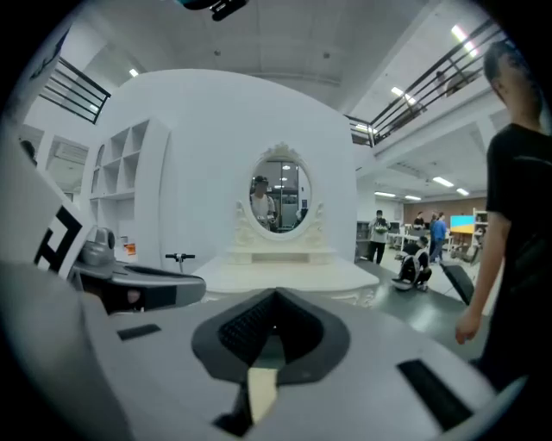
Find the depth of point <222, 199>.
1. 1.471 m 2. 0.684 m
2.
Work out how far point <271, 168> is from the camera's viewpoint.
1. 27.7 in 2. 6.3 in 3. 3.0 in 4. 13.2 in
1.
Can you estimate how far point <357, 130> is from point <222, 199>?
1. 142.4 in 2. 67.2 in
1.
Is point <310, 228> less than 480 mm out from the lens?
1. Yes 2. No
2.
